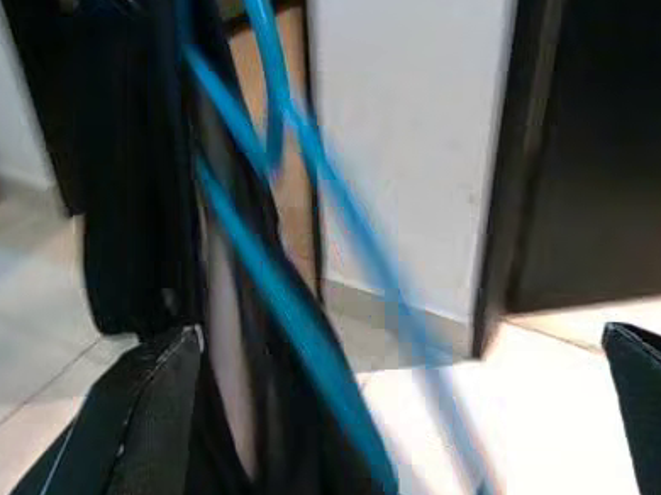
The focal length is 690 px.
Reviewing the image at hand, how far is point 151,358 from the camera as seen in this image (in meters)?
0.096

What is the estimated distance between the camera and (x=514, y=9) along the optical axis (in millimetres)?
965

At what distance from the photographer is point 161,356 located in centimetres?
9.7

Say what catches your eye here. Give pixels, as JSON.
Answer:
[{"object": "blue hanger", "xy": [292, 302]}]

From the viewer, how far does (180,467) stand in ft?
0.316

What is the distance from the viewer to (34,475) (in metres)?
0.077
